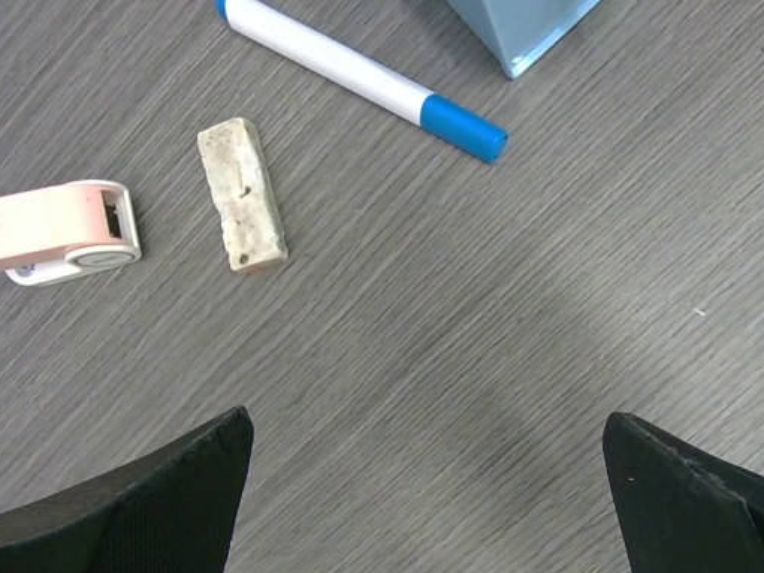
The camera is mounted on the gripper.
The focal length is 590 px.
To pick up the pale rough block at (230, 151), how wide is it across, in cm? 2.1
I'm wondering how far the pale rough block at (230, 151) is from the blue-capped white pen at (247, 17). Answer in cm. 5.0
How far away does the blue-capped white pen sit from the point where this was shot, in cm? 21.3
